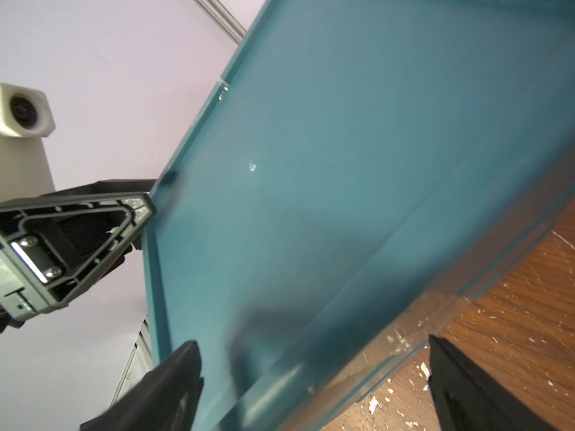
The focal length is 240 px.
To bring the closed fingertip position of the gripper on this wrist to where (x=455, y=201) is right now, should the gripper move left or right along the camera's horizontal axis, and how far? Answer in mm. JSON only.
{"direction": "right", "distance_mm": 37}

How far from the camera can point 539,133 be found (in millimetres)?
51

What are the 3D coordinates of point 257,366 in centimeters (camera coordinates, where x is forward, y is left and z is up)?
(10.0, 1.2, -5.8)

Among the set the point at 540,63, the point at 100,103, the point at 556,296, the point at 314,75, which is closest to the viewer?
the point at 540,63

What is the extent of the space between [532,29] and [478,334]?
238 mm

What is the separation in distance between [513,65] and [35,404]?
851mm

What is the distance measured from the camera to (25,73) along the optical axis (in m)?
0.45

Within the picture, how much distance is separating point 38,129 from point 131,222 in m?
0.10

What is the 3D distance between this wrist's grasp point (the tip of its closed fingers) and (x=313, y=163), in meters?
0.07

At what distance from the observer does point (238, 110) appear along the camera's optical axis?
0.502ft

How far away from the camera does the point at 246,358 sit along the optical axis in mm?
104

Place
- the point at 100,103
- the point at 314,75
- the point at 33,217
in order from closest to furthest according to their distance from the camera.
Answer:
the point at 314,75, the point at 33,217, the point at 100,103

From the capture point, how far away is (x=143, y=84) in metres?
0.55

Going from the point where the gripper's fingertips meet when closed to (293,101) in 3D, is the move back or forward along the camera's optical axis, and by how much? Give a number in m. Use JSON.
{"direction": "forward", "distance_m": 0.025}

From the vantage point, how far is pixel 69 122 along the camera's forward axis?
490 mm

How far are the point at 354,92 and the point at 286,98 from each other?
40 mm

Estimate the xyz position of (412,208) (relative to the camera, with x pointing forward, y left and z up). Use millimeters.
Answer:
(66, -36, 2)

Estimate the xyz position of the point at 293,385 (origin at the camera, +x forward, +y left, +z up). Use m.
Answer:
(0.073, -0.002, -0.048)

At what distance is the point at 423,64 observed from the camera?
7.8cm

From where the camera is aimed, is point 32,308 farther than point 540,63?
Yes

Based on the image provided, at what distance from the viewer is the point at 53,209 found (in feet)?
0.53

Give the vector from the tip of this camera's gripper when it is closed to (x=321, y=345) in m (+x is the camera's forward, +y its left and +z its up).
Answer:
(-0.023, -0.005, 0.014)

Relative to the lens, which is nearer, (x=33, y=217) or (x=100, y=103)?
(x=33, y=217)

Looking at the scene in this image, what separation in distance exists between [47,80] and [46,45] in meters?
0.05

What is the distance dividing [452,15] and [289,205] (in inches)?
3.24

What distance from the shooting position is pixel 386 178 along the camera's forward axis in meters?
0.07
